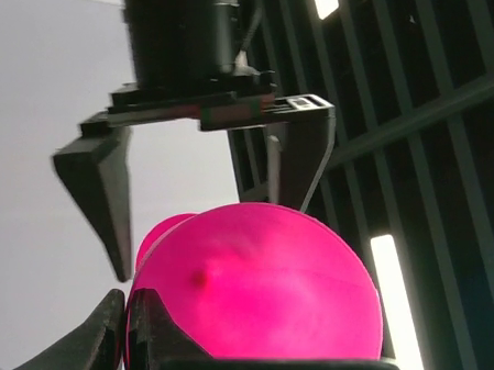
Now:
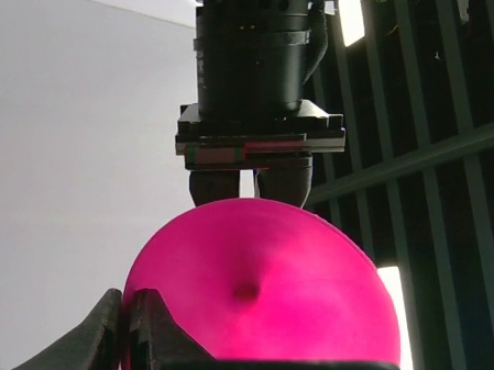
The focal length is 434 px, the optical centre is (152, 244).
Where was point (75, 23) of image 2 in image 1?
[33, 16]
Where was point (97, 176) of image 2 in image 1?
hidden
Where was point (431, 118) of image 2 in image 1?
[412, 82]
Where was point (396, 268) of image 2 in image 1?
[390, 236]
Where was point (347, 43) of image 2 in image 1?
[321, 16]
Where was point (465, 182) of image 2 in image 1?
[451, 144]
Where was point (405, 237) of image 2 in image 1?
[396, 205]
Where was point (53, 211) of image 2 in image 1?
[27, 207]
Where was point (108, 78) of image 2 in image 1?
[72, 69]
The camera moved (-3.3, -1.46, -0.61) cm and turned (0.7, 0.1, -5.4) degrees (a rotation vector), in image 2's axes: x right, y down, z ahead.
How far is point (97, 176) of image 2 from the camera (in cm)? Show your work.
Same point in image 1: hidden, so can't triangulate
Depth: about 71.6 cm
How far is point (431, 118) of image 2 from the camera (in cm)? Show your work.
Same point in image 1: (412, 82)
Lens distortion: small
Corrected for the turn = (412, 82) rotated by (-0.7, -0.1, 5.4) degrees = (424, 113)
Parallax in x = 424 - 431 = -7 px, too small to triangulate
Depth: about 161.1 cm
